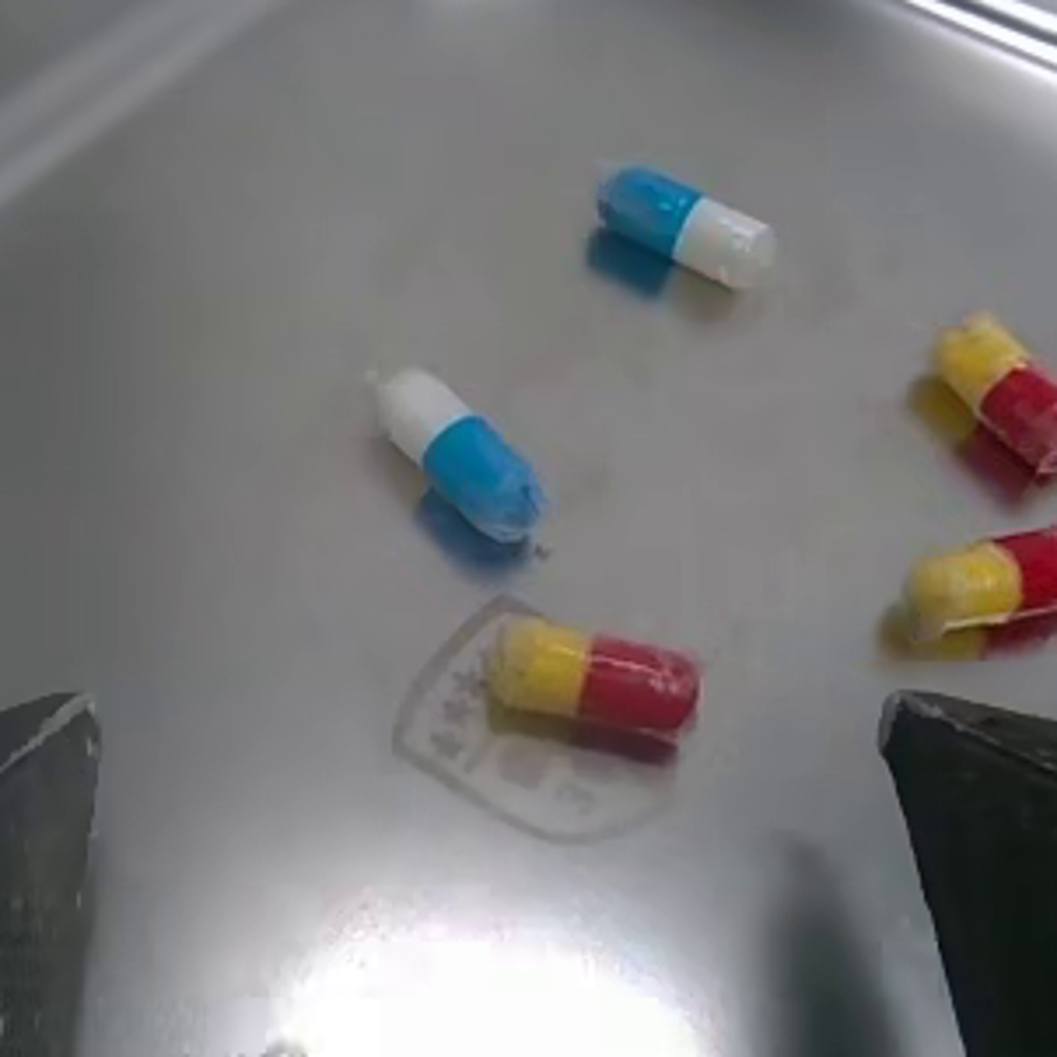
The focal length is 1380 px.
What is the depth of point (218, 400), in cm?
13.9
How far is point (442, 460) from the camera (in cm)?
13.1
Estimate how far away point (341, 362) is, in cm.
14.3
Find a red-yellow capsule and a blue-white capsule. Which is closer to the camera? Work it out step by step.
Red-yellow capsule: at (1002, 579), depth ≈ 12.5 cm
Blue-white capsule: at (645, 204), depth ≈ 15.4 cm
Compare the depths: 12.5 < 15.4
Answer: red-yellow capsule
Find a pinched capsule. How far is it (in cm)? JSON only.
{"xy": [988, 369], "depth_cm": 14.2}
